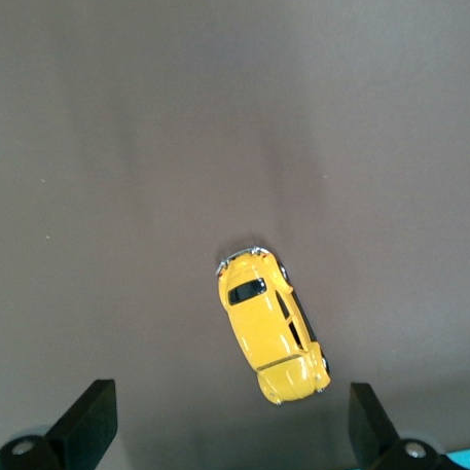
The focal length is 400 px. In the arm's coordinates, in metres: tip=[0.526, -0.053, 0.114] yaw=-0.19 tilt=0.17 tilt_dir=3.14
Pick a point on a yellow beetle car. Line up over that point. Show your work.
Yellow beetle car: pixel (275, 334)
Going straight down, the gripper lands at: (267, 319)
Gap right in the image ≈ 0.005 m
Gap up in the image ≈ -0.010 m
Image right, in the arm's axes = (cos(yaw), sin(yaw)) = (cos(-0.19), sin(-0.19)) = (0.982, -0.189)
Image up, in the arm's axes = (-sin(yaw), cos(yaw)) = (0.189, 0.982)
Move = gap right × image right + gap up × image up = 0.005 × (0.982, -0.189) + (-0.010) × (0.189, 0.982) = (0.003, -0.011) m
New position = tip + move = (0.526, -0.053) + (0.003, -0.011) = (0.529, -0.064) m
Length of the move = √(0.003² + (-0.011)²) = 0.011 m
Lined up before the move (within 0.02 m)? 0.011 < 0.02, so yes
